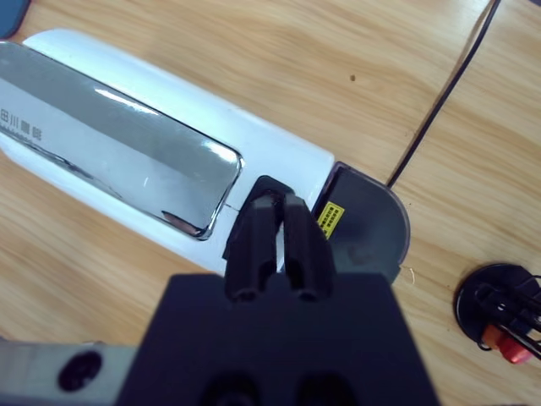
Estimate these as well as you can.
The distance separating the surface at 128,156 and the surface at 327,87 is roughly 278 millimeters.
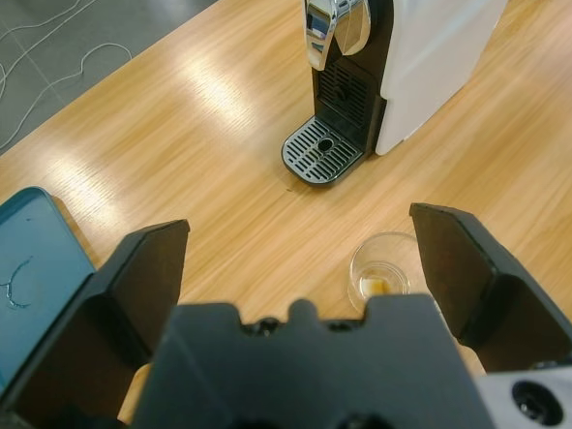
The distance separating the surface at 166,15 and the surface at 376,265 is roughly 2121 millimeters.
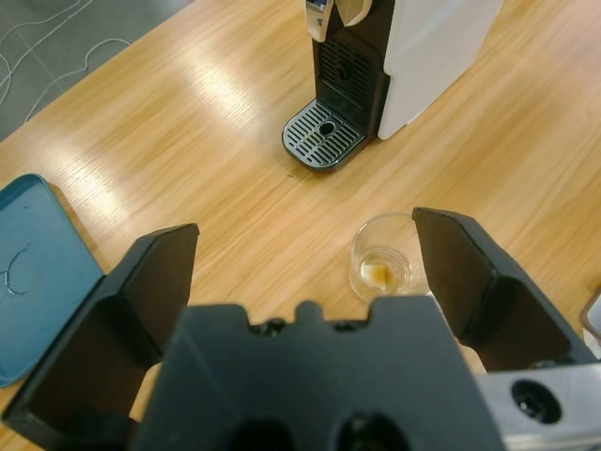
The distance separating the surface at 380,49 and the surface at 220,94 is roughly 257 millimeters.
